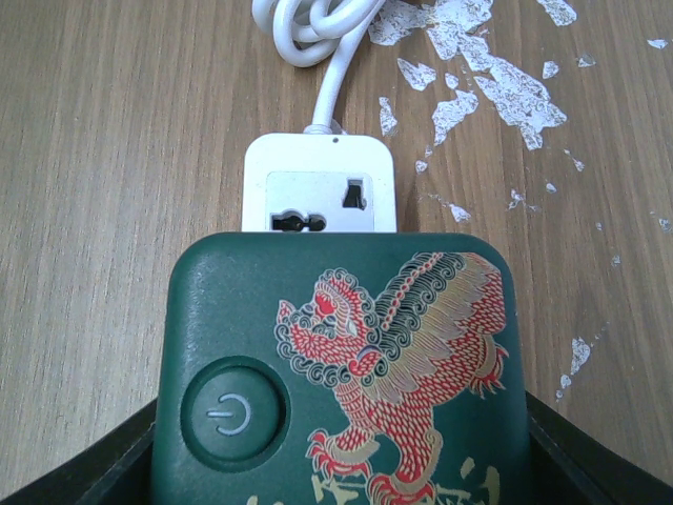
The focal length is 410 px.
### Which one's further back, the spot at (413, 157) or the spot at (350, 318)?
the spot at (413, 157)

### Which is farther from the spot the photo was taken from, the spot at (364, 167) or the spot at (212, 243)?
the spot at (364, 167)

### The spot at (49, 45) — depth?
about 170mm

